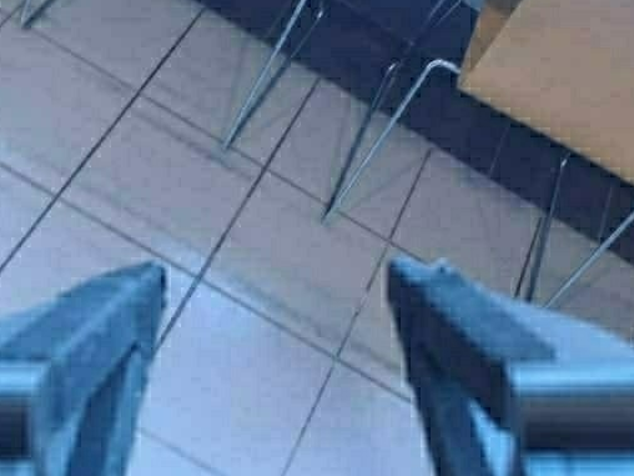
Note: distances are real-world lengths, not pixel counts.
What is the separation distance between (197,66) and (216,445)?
70.2cm

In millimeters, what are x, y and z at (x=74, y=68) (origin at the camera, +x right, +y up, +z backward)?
(-434, 304, -1474)

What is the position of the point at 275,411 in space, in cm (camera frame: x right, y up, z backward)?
(-7.0, -29.0, -137.6)

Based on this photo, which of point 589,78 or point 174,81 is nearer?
point 589,78

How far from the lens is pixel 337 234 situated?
5.032 feet

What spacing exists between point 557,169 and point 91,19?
38.43 inches

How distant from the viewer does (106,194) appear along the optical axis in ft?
4.620

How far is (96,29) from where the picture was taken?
4.984 ft

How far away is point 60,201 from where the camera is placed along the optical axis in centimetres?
137.4

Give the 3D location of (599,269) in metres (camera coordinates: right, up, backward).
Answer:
(0.566, -0.063, -1.678)

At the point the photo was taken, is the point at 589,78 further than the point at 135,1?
No

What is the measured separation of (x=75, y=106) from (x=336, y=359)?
0.637m

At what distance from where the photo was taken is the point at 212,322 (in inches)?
55.03

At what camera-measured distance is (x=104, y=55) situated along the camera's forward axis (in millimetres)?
1503

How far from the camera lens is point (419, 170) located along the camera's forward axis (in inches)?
64.90

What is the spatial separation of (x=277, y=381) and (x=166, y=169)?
0.421 meters

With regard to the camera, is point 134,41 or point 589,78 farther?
point 134,41

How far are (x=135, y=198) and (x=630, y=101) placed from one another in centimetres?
80.1

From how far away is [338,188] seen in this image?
156.8cm

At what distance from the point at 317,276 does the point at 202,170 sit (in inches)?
11.06

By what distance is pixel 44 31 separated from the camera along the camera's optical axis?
1.479m
